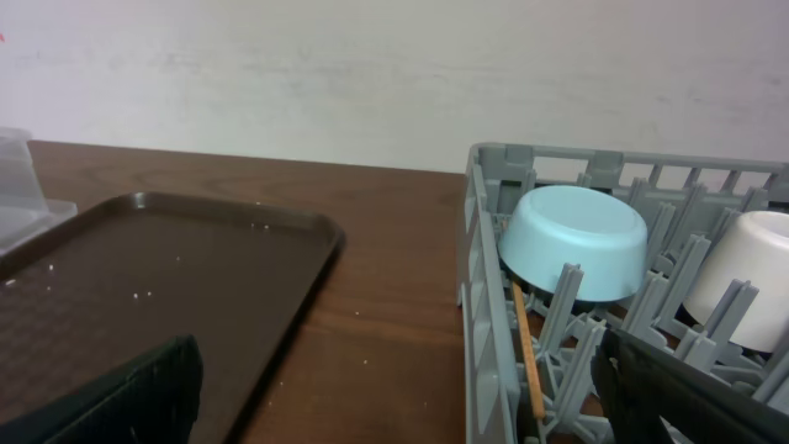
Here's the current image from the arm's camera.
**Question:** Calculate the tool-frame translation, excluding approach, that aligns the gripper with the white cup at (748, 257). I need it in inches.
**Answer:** Right: 9.9 in; down: 2.7 in

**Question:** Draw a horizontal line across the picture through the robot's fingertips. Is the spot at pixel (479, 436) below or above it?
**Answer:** Below

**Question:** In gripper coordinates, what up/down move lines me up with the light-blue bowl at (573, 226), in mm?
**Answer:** Down: 56 mm

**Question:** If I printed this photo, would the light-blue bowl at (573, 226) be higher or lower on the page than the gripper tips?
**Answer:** Higher

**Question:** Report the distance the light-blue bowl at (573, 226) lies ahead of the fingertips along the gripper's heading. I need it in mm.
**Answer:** About 197 mm

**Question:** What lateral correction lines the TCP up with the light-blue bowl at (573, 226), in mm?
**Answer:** Right: 135 mm

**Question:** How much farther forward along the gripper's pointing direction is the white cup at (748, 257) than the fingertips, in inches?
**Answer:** About 6.8 in

